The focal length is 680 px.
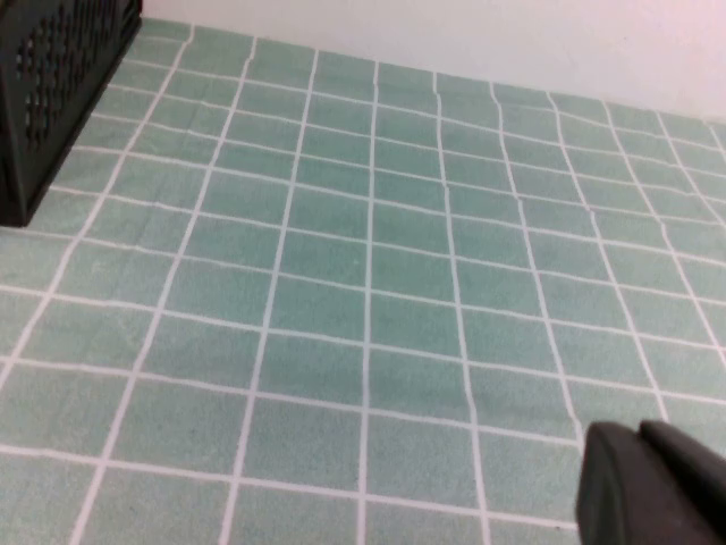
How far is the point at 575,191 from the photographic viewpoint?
1.353 ft

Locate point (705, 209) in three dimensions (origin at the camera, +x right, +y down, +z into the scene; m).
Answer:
(0.216, -0.044, 0.426)

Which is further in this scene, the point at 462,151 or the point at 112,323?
the point at 462,151

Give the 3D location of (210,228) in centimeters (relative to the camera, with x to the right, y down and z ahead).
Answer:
(-6.8, -2.5, 32.5)

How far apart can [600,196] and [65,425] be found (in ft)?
1.047

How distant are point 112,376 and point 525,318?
0.607 ft

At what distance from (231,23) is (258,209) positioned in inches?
7.74

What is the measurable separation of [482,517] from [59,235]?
210 mm

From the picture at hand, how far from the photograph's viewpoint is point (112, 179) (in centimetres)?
33.7

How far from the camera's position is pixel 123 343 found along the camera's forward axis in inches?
10.54

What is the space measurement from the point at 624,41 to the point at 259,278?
1.076ft

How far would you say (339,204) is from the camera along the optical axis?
0.358m

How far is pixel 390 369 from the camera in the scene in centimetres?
28.5

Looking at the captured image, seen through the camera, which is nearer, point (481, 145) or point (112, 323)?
point (112, 323)

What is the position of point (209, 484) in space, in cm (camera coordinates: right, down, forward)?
(-4.9, 6.9, 23.4)

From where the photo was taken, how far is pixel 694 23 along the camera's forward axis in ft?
1.526

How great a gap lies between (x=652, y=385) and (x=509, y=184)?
14.6 centimetres

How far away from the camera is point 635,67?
1.606ft

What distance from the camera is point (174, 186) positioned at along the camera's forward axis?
0.342 meters

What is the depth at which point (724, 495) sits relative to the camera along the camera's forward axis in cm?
8.7

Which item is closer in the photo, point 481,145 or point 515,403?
point 515,403
